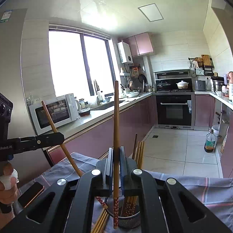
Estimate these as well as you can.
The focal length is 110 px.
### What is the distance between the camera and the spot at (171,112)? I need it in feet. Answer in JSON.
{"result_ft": 6.9}

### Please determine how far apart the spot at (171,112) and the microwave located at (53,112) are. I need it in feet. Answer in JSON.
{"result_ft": 6.9}

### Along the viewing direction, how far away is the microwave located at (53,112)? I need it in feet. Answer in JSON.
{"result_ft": 2.6}

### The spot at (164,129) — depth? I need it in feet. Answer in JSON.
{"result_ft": 7.3}

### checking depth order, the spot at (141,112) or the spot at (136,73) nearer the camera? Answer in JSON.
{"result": "spot at (141,112)"}

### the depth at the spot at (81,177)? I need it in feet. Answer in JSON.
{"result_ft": 0.2}

